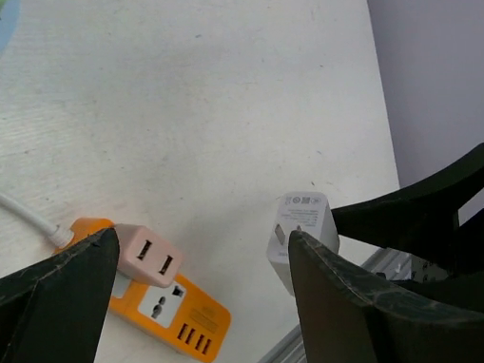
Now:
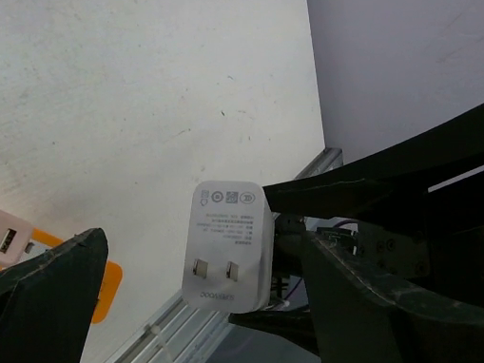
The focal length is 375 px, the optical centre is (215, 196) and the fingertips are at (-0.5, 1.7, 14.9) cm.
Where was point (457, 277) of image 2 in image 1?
out of view
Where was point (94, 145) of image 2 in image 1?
[211, 203]
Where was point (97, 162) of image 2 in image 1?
[212, 218]
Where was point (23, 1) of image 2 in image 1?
[171, 89]
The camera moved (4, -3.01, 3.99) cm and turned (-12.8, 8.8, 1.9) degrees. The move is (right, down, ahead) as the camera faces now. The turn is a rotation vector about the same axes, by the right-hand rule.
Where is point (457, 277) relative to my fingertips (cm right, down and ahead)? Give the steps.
Match in image 1: out of view, so can't triangulate
Estimated depth: about 15.5 cm
Right of the camera: about 10.2 cm
Down from the camera: about 3.4 cm
From the fingertips = (right, down, depth) - fingertips = (10.2, 3.4, 15.5) - (-0.5, 1.7, 14.9) = (10.7, 1.7, 0.6) cm
Between the fingers? no
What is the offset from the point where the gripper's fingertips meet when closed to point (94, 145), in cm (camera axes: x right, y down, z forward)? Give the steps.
Match in image 1: (211, 203)
Lens distortion: small
Without the rotation = (211, 203) rotated by (12.8, -8.8, -1.9) degrees = (151, 119)
Parallax in x = 151 - 94 = 57 px
Pixels from centre = 151 - 215 = -64 px
Depth = (focal length * move right - pixels from centre * move ahead) / parallax = (375 * 4 - (-64) * 3.99) / 57 = (1500 - (-255.36)) / 57 = 1755.36 / 57 = 30.8 cm
Right of the camera = (x - centre x) * depth / focal length = (94 - 215) * 30.8 / 375 = -9.9 cm
Down from the camera = (y - centre y) * depth / focal length = (145 - 196) * 30.8 / 375 = -4.2 cm
From the fingertips = (right, down, depth) - fingertips = (-9.9, -4.2, 30.8) - (-0.5, 1.7, 14.9) = (-9.4, -5.9, 15.9) cm
Between the fingers? no
